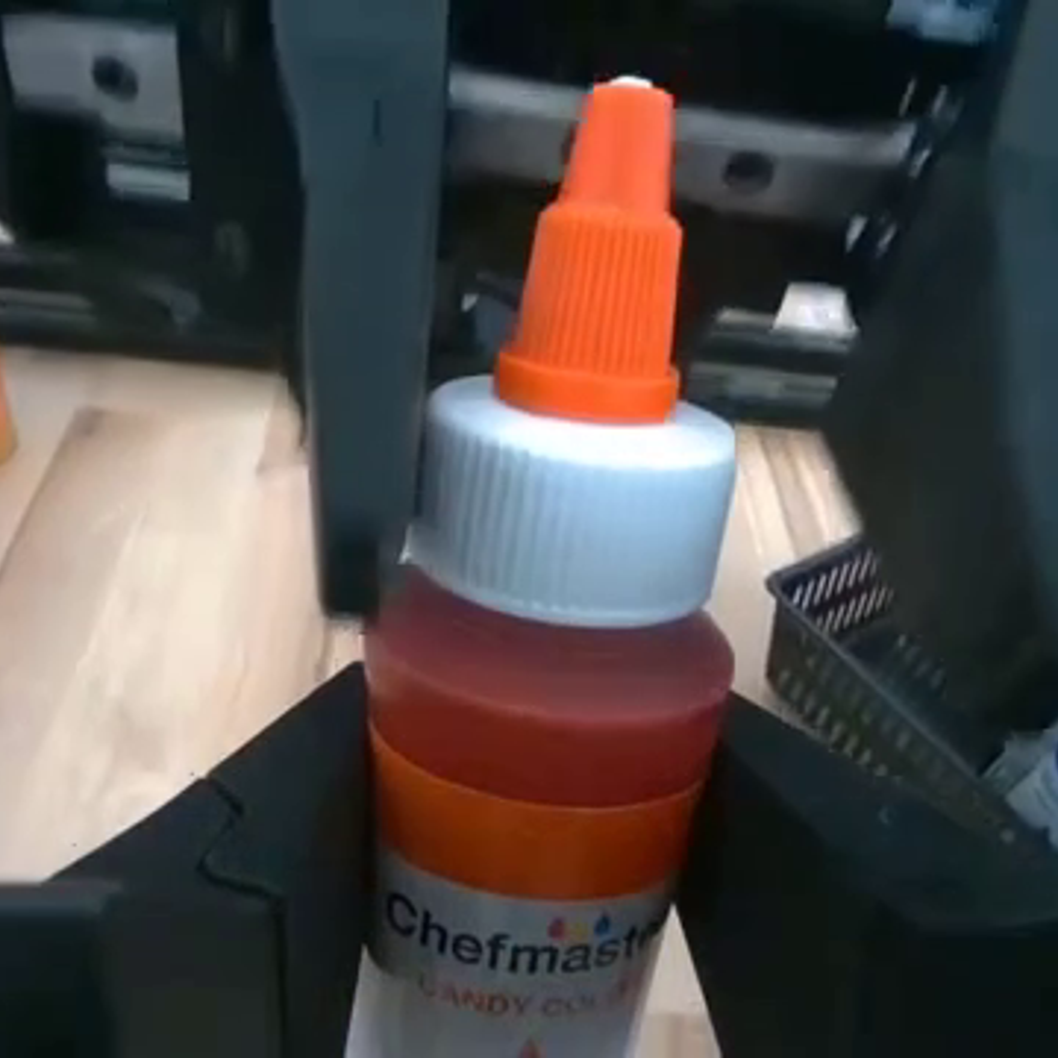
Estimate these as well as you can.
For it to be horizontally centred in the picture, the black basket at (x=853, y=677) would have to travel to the left.
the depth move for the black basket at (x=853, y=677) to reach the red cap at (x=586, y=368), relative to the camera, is closer
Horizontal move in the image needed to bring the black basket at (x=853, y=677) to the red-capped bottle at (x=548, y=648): left.
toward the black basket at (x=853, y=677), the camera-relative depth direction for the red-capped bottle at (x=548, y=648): farther
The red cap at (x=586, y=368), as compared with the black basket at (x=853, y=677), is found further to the left in the image.
